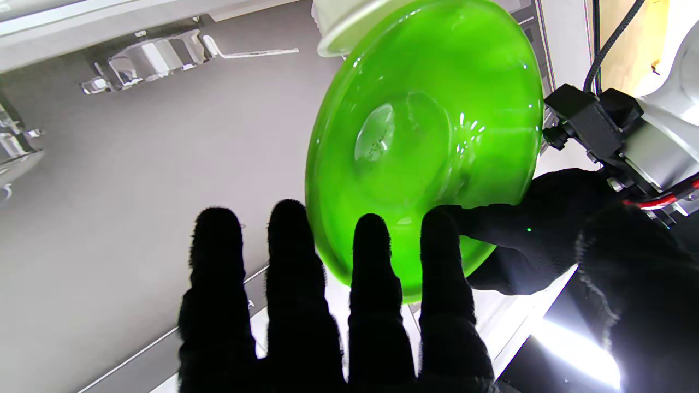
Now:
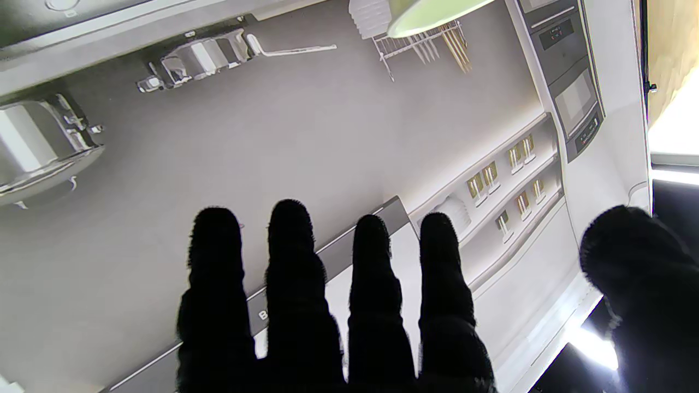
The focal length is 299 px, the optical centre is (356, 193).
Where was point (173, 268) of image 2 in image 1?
[123, 280]
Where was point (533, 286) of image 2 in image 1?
hidden
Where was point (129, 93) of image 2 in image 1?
[72, 94]
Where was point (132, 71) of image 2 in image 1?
[76, 71]
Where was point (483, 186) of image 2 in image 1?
hidden
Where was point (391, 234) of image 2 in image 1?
hidden
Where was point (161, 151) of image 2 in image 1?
[108, 156]
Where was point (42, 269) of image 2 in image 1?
out of view
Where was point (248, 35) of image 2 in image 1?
[204, 36]
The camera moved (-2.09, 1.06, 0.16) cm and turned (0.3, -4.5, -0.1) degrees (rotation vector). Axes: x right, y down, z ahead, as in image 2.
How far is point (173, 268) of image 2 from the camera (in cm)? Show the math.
Same point in image 1: (123, 280)
Lens distortion: small
Without the rotation = (123, 280) rotated by (-0.3, 4.5, 0.1) degrees = (158, 277)
Parallax in x = 158 - 173 = -15 px
Pixels from centre = 158 - 356 = -198 px
Depth = (focal length * move right - pixels from centre * move ahead) / parallax = (299 * (-2.09) - (-198) * 0.16) / (-15) = (-624.91 - (-31.68)) / (-15) = -593.23 / (-15) = 39.5 cm
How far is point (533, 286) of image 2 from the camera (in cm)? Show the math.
Same point in image 1: hidden, so can't triangulate
Estimated depth: about 76.2 cm
